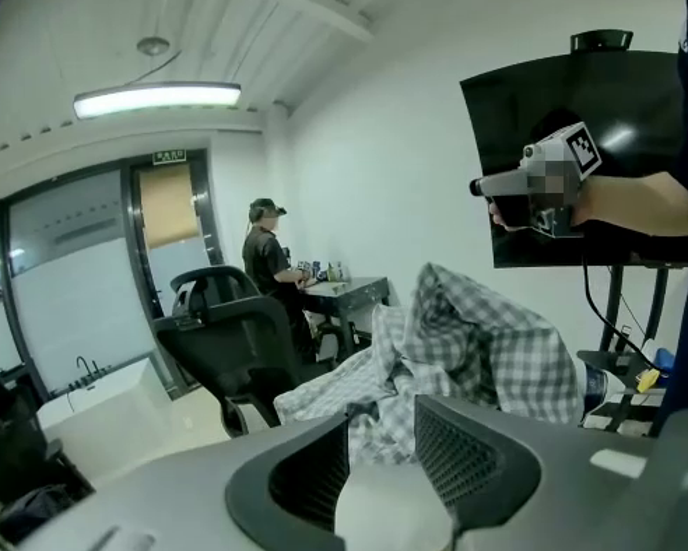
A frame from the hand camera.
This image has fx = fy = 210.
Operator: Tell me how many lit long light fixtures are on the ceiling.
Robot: There is one lit long light fixture on the ceiling.
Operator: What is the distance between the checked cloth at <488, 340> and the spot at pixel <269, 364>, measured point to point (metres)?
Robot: 0.66 meters
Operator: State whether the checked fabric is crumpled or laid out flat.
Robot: Crumpled
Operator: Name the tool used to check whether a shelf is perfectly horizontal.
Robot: A spirit level
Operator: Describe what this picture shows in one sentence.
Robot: A wide-angle view of a white-walled room shows a gripper's dark jaws near a grey and white checked cloth, with a person in a black cap standing at a table in the background and another person's arm holding up a device at the right.
